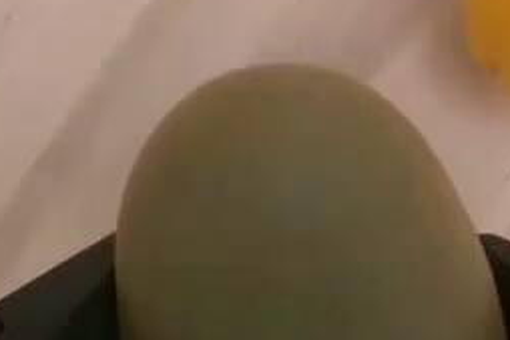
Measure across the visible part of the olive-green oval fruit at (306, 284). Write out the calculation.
Physical size ≈ 5.1 cm
Edges: (119, 284), (492, 284)
Apparent size = 492 - 119 = 373 px
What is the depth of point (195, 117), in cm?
9.1
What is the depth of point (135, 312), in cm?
8.8
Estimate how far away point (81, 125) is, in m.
0.14
